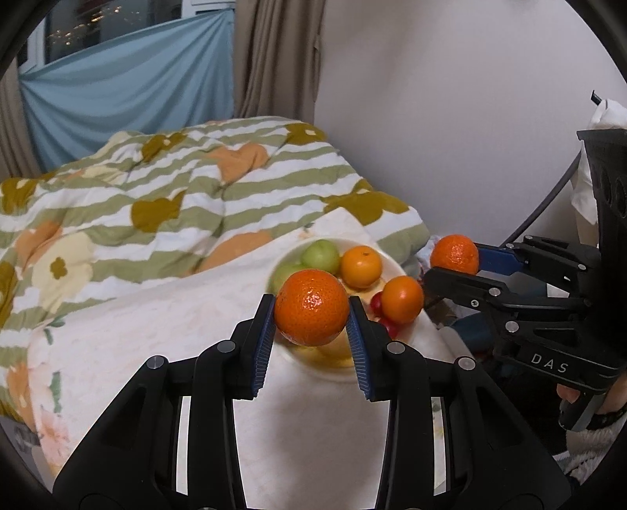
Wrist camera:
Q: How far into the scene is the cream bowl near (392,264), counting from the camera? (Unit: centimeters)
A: Close to 32.7cm.
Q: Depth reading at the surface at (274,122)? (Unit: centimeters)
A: The camera is 104.8cm from the surface at (274,122).
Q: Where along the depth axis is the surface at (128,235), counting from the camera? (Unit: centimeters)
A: It's about 52.9cm away.
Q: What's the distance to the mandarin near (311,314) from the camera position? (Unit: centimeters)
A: I'd say 9.4cm.
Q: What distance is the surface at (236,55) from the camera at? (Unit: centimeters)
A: It's 91.6cm away.
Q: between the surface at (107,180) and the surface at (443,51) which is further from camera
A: The farther one is the surface at (107,180).
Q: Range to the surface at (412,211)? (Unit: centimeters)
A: It's about 59.9cm away.
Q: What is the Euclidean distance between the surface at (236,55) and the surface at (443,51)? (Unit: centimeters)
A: Just about 96.0cm.
